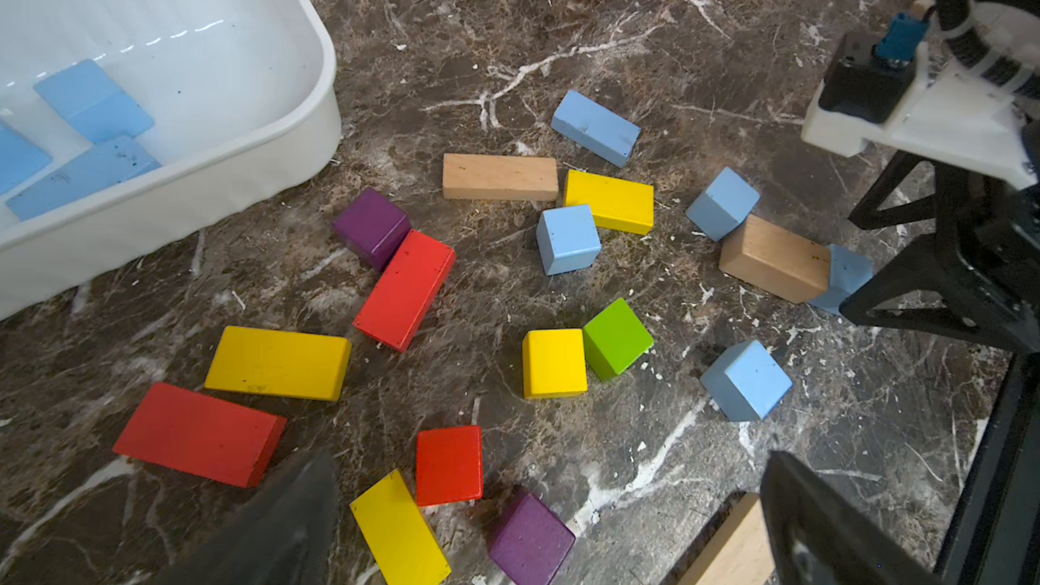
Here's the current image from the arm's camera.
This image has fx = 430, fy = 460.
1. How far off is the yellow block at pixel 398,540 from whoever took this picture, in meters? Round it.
0.19 meters from the camera.
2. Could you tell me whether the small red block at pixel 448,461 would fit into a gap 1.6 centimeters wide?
no
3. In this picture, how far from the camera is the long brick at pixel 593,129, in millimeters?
306 millimeters from the camera.
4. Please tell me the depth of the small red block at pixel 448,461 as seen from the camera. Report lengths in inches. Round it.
It's about 8 inches away.
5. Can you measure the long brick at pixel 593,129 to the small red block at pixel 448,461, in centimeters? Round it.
It comes to 21 centimeters.
